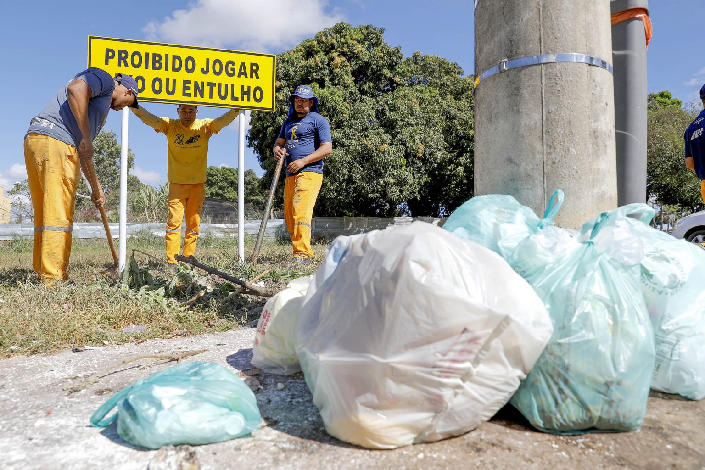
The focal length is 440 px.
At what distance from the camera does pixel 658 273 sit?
5.07 ft

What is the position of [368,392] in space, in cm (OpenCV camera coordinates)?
(4, 43, 120)

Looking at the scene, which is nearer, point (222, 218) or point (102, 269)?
point (102, 269)

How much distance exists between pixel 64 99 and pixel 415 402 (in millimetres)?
3487

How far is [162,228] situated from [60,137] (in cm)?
743

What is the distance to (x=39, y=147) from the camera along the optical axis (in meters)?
3.11

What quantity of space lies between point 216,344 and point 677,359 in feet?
6.69

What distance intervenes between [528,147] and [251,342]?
5.57 ft

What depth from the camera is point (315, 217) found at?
12.9 metres

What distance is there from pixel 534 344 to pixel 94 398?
1570 millimetres

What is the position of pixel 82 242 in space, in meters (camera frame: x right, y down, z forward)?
(-5.62, 0.15, 9.17)

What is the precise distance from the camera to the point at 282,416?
4.93 ft

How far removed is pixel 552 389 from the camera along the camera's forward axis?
1.28m

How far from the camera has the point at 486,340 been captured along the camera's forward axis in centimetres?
121

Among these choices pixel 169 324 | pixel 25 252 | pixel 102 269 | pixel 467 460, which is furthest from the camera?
pixel 25 252

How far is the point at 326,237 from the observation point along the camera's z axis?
487 inches

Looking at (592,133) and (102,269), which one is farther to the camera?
(102,269)

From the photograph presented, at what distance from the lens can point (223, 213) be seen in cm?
1673

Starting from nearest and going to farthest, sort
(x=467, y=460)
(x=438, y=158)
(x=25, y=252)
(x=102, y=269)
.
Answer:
(x=467, y=460), (x=102, y=269), (x=25, y=252), (x=438, y=158)

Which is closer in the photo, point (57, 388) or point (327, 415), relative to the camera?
point (327, 415)

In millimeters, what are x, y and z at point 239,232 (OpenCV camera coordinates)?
(-1235, -23, 4820)

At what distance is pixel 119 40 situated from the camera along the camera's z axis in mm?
4145

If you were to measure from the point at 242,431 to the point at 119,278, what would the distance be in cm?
259
